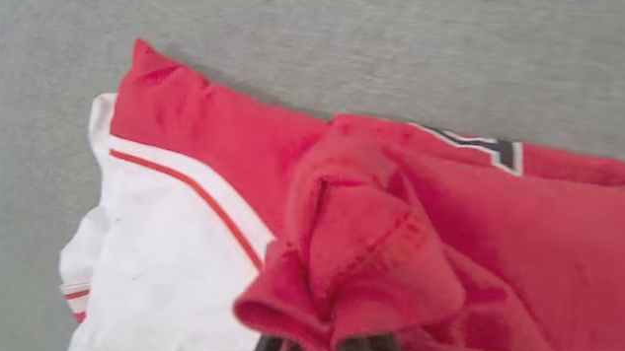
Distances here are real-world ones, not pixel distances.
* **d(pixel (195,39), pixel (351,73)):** 10 centimetres
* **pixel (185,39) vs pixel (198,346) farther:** pixel (185,39)
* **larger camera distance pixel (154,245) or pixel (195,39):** pixel (195,39)
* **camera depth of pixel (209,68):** 26 centimetres
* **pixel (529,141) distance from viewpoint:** 19 centimetres
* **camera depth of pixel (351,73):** 23 centimetres
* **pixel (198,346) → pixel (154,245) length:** 5 centimetres
